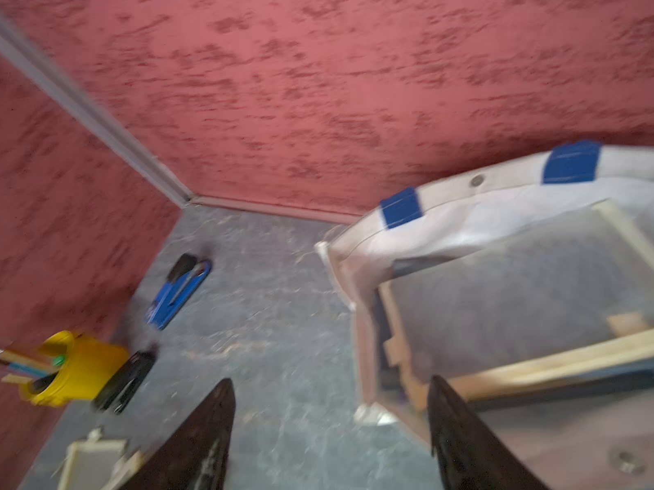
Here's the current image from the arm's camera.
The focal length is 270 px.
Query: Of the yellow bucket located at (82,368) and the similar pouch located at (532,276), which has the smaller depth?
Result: the similar pouch
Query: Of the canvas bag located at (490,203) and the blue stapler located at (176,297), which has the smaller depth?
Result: the canvas bag
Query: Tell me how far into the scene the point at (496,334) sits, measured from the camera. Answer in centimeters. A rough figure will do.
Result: about 25 centimeters
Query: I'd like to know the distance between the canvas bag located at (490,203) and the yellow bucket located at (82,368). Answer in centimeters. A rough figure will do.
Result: about 65 centimeters
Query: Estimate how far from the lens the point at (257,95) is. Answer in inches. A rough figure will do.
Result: about 15 inches
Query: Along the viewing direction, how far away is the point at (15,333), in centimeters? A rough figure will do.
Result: about 51 centimeters
